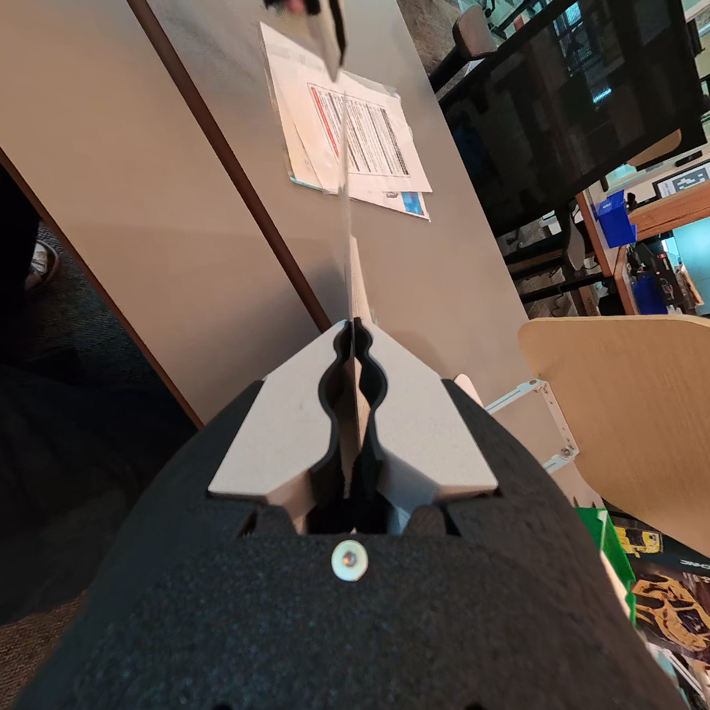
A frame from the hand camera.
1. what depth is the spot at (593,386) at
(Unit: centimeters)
The depth is 37.4 cm.
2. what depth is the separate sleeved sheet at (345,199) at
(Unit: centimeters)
The depth is 17.0 cm.
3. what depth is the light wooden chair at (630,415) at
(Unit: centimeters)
The depth is 34.9 cm.
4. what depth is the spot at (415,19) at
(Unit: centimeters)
The depth is 225.0 cm.
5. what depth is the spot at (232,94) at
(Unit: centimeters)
The depth is 33.6 cm.
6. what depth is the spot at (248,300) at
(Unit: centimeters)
The depth is 30.5 cm.
